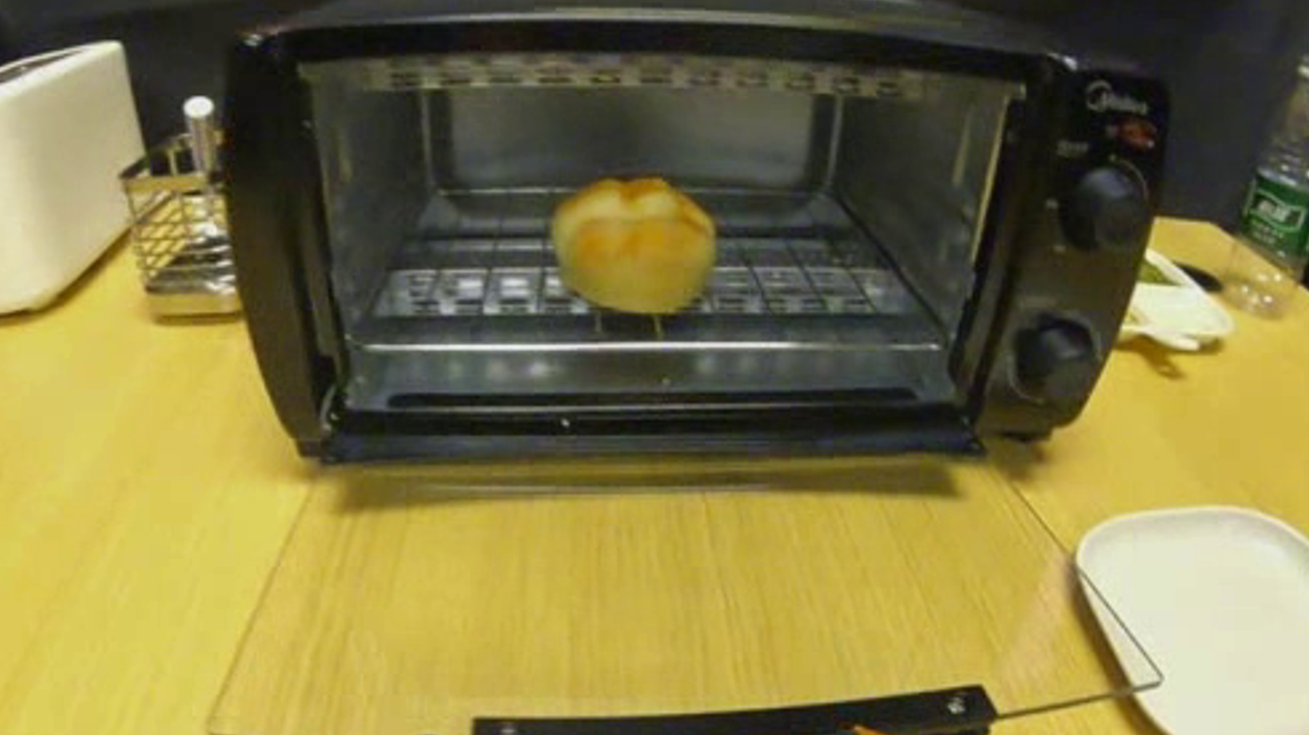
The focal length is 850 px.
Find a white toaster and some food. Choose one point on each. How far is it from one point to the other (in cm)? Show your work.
White toaster: at (4, 151), depth ≈ 37.4 cm
Food: at (631, 236), depth ≈ 34.4 cm
Difference across the image ≈ 37.9 cm
Depth difference = 37.4 - 34.4 = 3.0 cm
Distance = sqrt(difference across the image^2 + depth difference^2) = sqrt(37.9^2 + 3.0^2) = 38.0 cm
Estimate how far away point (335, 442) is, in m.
0.323
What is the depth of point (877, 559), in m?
0.306
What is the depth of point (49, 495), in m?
0.307
